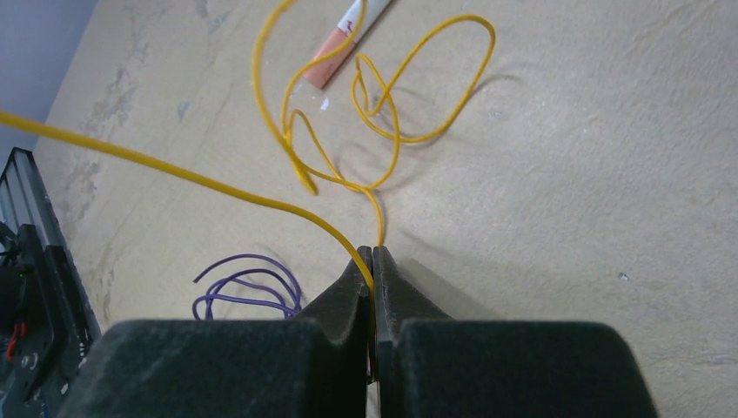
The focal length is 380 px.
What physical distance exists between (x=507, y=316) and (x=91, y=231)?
36.8 cm

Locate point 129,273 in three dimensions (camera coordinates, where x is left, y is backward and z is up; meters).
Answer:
(0.186, -0.282, -0.044)

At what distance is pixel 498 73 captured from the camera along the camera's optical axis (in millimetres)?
147

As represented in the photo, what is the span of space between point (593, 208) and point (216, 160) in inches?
8.58

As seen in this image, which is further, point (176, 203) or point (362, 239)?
point (176, 203)

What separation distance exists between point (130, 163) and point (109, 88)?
0.130 m

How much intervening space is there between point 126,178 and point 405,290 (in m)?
0.317

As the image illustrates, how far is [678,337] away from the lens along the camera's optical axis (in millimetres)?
101

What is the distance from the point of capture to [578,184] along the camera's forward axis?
0.404ft

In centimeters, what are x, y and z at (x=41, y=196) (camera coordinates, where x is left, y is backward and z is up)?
(40.3, -45.0, 2.3)

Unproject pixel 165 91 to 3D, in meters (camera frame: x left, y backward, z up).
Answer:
(0.175, -0.311, 0.103)

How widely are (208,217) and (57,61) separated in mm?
485

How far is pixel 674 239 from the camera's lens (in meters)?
0.106

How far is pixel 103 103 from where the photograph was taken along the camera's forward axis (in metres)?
0.389

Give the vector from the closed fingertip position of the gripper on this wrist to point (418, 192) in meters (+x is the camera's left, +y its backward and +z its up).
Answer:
(-0.019, -0.007, 0.025)

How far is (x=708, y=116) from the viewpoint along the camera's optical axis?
10.7 cm

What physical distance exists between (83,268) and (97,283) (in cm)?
3.9

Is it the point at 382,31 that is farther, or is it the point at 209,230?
the point at 209,230

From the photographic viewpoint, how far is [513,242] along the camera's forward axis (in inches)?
5.15

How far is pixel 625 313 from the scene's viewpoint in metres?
0.109

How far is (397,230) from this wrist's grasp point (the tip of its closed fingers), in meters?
0.016

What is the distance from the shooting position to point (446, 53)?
0.162m

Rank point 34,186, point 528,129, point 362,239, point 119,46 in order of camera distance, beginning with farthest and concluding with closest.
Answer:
point 34,186, point 119,46, point 362,239, point 528,129

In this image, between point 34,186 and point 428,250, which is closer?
point 428,250

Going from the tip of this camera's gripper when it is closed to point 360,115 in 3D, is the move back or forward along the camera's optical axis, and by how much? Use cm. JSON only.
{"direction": "forward", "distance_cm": 3.3}

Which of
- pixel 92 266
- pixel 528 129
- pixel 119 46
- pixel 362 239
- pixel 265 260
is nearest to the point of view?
pixel 528 129

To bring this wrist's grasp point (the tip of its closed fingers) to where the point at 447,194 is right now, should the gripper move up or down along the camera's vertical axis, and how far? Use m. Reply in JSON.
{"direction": "up", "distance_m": 0.023}
